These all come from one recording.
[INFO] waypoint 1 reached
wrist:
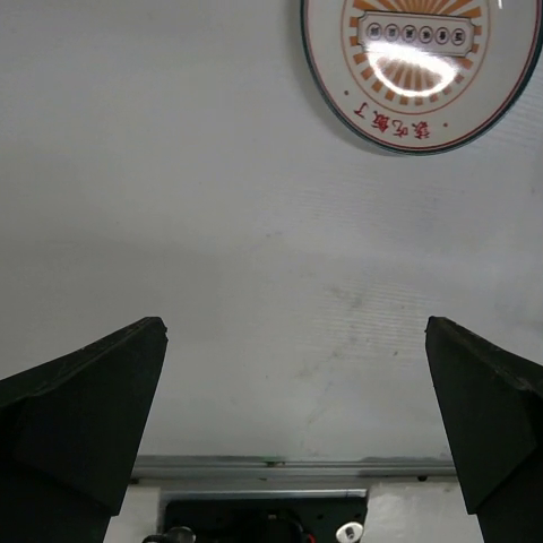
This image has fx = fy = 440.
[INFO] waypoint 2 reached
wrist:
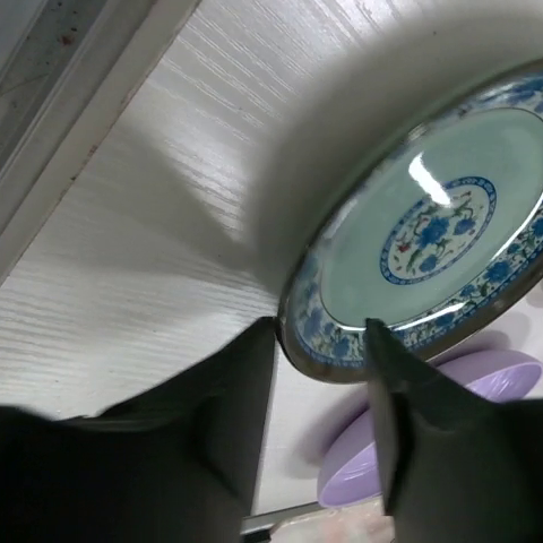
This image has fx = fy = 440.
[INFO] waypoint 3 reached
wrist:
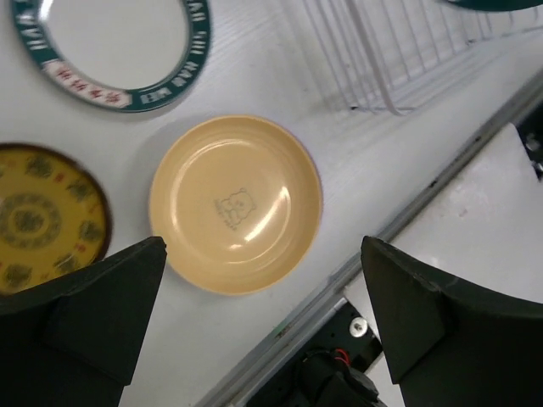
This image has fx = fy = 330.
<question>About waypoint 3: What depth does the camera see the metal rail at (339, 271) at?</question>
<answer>45.9 cm</answer>
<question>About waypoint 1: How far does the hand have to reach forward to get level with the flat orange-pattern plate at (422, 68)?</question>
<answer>23.6 cm</answer>
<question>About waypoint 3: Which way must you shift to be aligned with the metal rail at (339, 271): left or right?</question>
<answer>right</answer>
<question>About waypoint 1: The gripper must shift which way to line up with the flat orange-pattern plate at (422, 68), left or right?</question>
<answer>right</answer>
